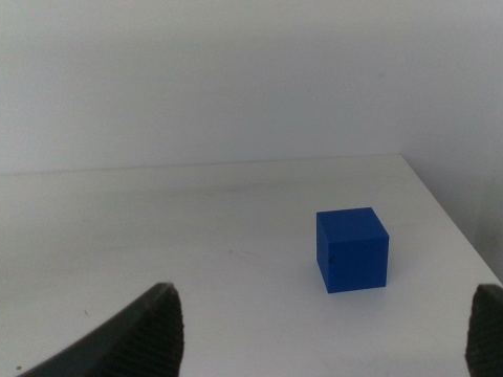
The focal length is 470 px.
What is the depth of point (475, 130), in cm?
68.3
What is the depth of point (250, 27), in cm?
58.4
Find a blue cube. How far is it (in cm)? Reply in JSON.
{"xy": [352, 237], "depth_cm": 38.4}
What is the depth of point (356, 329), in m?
0.364
